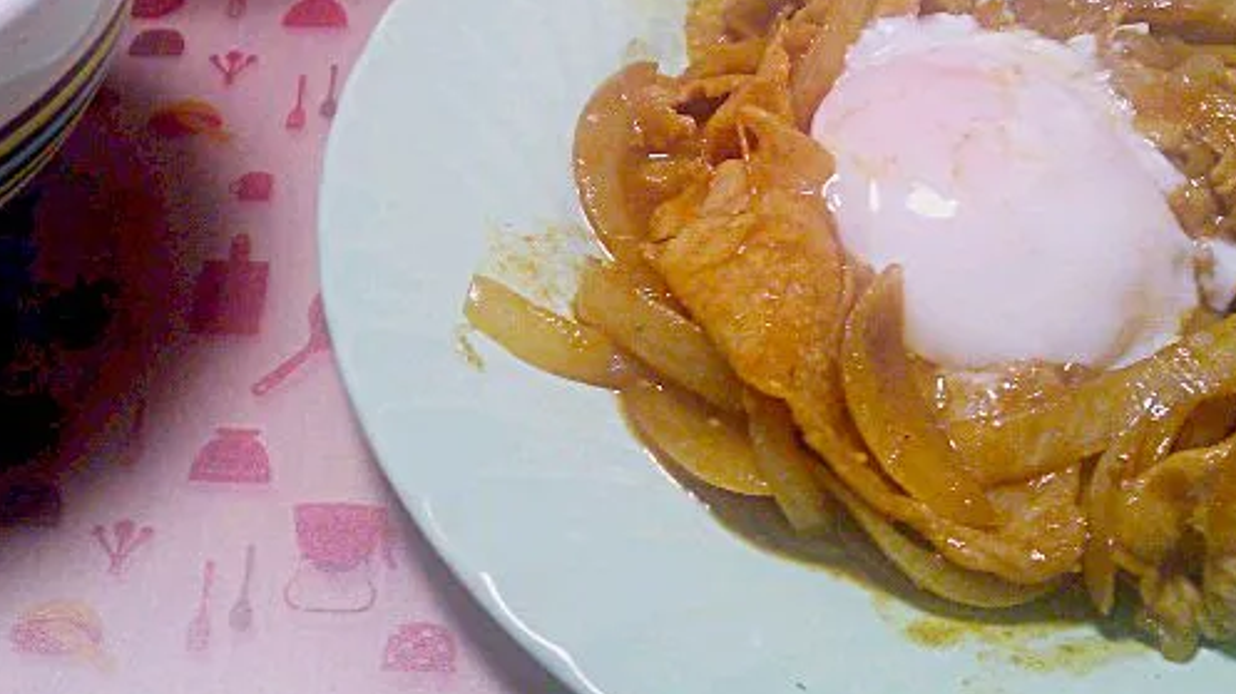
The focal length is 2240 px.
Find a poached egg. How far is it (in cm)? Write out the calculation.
Position in the image: (1010, 200)
Edge pixels: (846, 65), (1180, 329)
Size in the image = sqrt((1180 - 846)^2 + (329 - 65)^2) = 426 px
True size: about 6.0 cm
Distance = focal length * true size / size in the image = 2240 * 6.0 / 426 = 31.5 cm
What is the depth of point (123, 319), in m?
0.327
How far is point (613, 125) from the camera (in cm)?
33.4
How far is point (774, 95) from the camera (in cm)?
33.2
